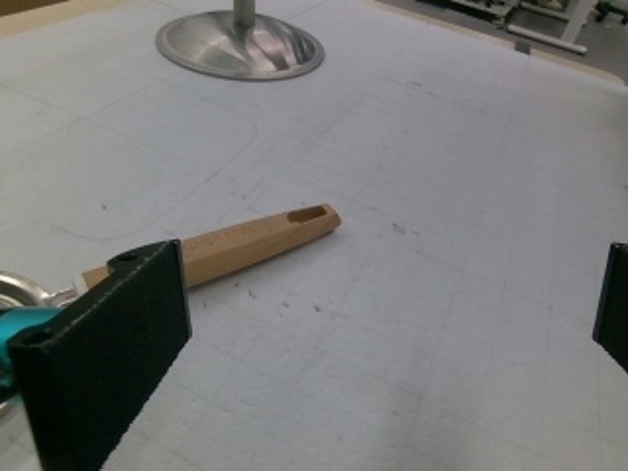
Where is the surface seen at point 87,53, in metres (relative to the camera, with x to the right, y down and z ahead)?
(-0.177, -0.143, 0.348)

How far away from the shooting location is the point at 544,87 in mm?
424

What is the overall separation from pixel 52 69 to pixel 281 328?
27.6 centimetres

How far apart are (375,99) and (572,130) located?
17.9 centimetres

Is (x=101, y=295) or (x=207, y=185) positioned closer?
(x=101, y=295)

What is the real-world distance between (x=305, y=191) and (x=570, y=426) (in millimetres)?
177

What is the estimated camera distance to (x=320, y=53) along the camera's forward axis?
399 mm

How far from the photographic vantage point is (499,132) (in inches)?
13.40

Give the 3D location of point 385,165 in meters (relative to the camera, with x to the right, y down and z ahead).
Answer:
(0.049, -0.047, 0.285)

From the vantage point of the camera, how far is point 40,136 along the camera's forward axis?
0.266 metres

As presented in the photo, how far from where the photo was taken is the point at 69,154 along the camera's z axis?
0.257 m

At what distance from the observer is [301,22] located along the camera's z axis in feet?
1.514

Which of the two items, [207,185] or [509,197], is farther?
[509,197]

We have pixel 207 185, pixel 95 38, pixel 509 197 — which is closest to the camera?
pixel 207 185

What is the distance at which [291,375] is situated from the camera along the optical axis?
171 mm

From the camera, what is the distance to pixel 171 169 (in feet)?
0.843

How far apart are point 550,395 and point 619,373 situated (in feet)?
0.135
